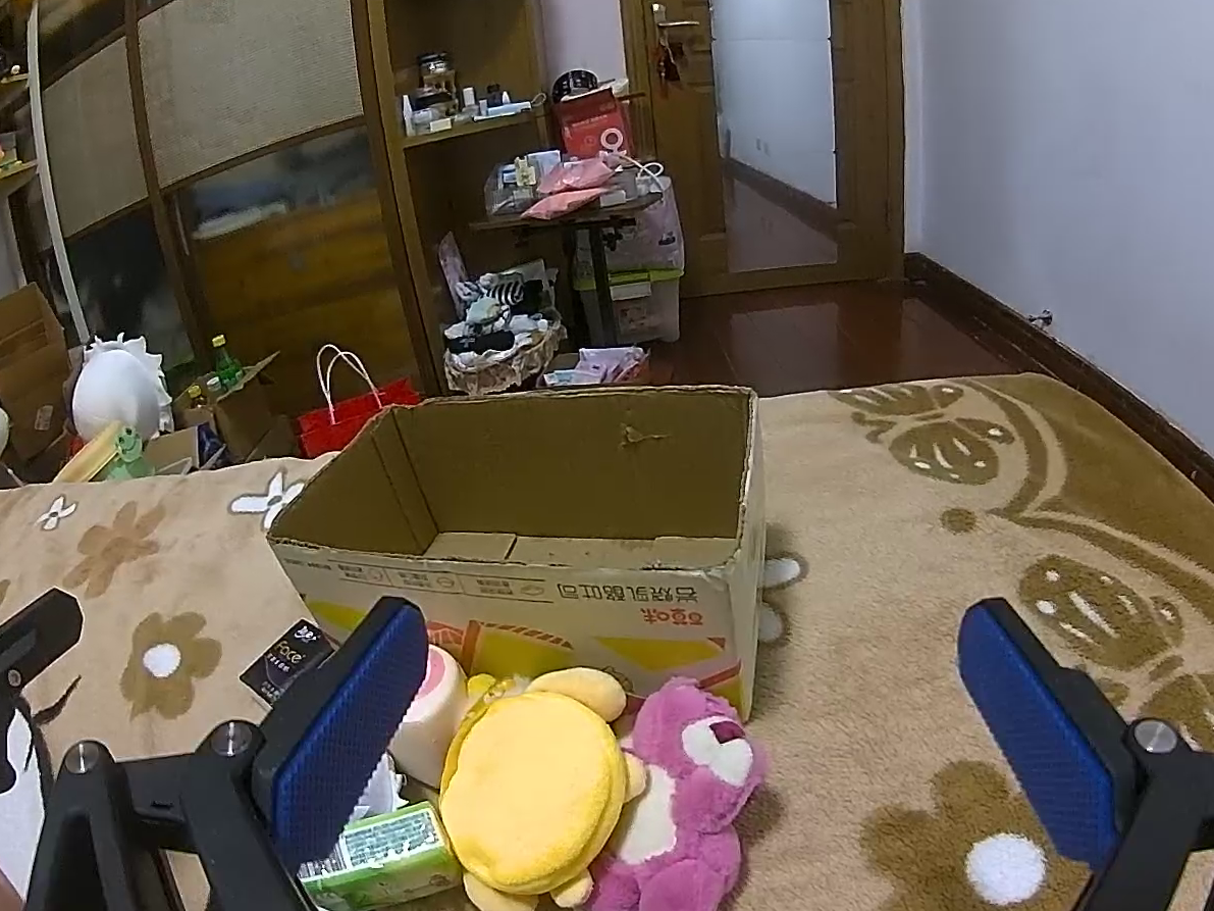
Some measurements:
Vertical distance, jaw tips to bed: 17.8 centimeters
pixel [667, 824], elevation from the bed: 3.9 centimeters
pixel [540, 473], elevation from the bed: 5.3 centimeters
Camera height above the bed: 27.6 centimeters
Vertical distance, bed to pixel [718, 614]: 8.4 centimeters
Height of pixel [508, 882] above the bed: 4.6 centimeters
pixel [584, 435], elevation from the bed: 8.0 centimeters
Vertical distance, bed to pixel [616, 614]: 8.3 centimeters
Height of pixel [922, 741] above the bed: 0.0 centimeters
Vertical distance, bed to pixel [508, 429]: 8.7 centimeters
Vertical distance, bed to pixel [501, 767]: 6.3 centimeters
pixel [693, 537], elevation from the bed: 0.0 centimeters
